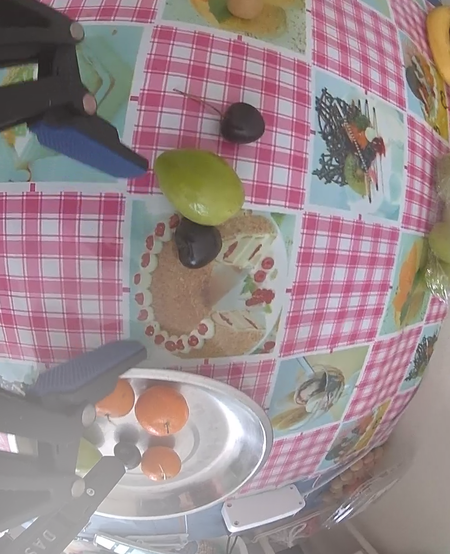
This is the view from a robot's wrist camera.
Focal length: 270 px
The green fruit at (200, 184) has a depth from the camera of 5.2 inches.
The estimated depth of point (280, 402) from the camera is 9.6 inches.
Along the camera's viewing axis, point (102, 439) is 7.7 inches out.
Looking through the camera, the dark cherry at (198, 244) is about 6.0 inches away.
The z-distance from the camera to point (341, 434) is 12.0 inches.
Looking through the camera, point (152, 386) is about 7.5 inches away.
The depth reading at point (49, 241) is 5.6 inches.
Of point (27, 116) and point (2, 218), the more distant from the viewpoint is point (2, 218).
